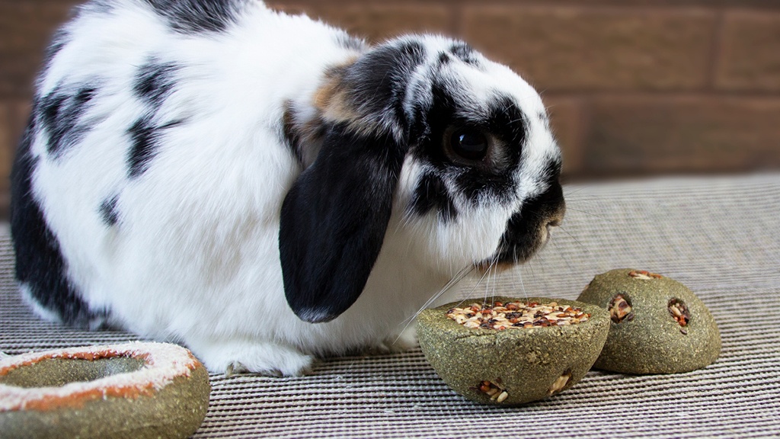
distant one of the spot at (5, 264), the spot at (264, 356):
spot at (5, 264)
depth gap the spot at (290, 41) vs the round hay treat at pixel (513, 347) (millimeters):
71
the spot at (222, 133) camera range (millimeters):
471
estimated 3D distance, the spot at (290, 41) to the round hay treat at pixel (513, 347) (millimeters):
156
